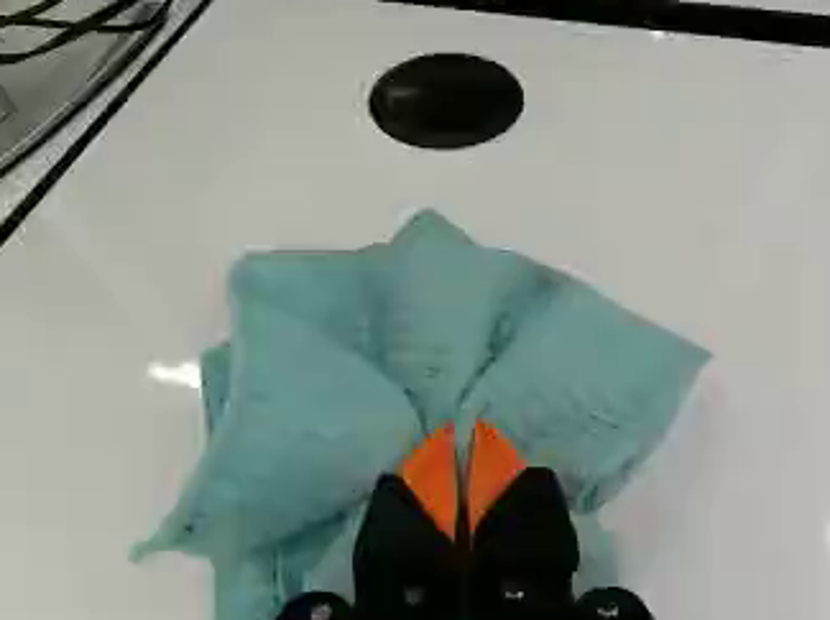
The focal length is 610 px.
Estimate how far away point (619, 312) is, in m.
0.227
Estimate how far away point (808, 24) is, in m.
0.372
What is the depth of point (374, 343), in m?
0.225
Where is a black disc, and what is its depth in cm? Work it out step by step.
Location: (437, 98)
Endpoints: (369, 100), (522, 100)
Size in pixels = 522 − 369 = 153 px
Actual size ≈ 8.6 cm
Depth = focal length × actual size / size in pixels = 610 × 8.6 / 153 = 34.3 cm
